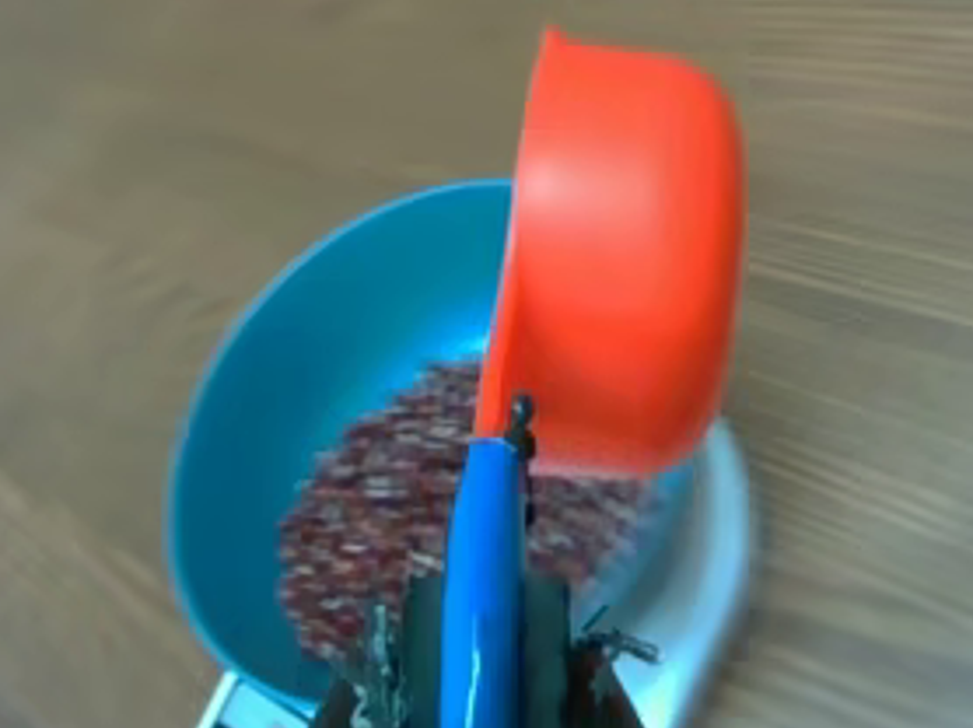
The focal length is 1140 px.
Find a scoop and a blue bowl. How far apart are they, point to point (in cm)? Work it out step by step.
Scoop: pixel (621, 264), depth ≈ 14.0 cm
Blue bowl: pixel (372, 306), depth ≈ 39.3 cm
Difference in the image plane ≈ 6.3 cm
Depth difference = 39.3 − 14.0 = 25.3 cm
Straight-line distance = √(difference in the image plane² + depth difference²) = √(6.3² + 25.3²) = 26.1 cm
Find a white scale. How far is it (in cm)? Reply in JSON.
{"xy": [684, 610], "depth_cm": 33.8}
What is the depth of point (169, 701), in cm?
42.9
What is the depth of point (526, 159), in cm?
14.2
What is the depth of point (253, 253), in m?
0.56
